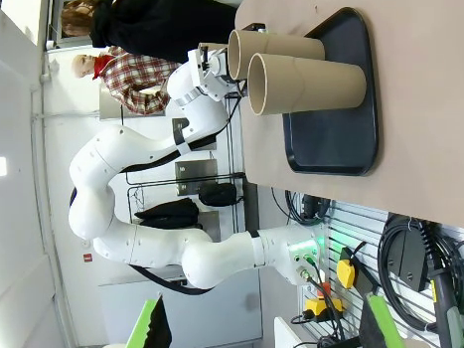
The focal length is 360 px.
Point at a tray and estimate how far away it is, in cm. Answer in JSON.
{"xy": [327, 142], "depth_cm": 63.0}
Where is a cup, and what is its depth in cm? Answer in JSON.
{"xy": [287, 84], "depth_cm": 44.3}
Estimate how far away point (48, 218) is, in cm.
383.3
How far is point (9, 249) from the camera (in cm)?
277.4
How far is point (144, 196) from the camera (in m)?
4.212
